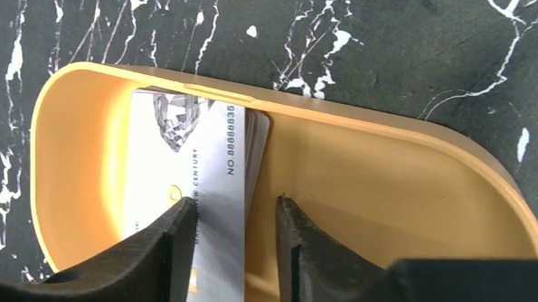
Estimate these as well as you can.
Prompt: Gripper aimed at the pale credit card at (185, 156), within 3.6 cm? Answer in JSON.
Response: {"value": true}

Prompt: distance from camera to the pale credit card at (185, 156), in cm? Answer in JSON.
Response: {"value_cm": 15.1}

